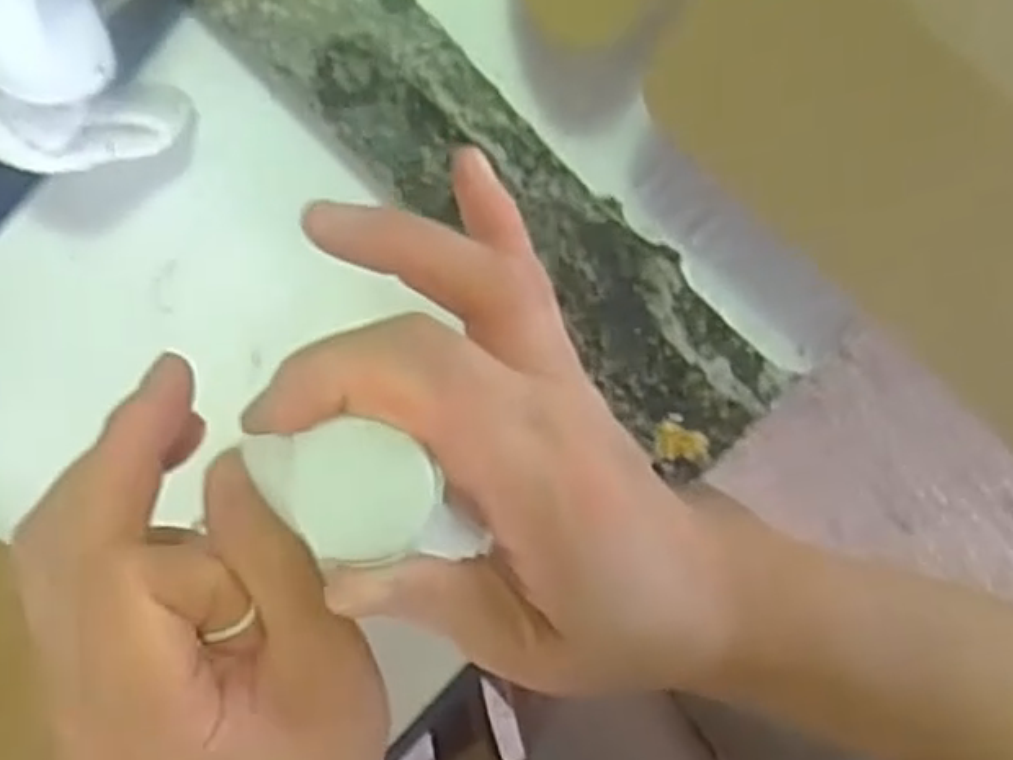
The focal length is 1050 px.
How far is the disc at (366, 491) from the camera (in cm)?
21.4
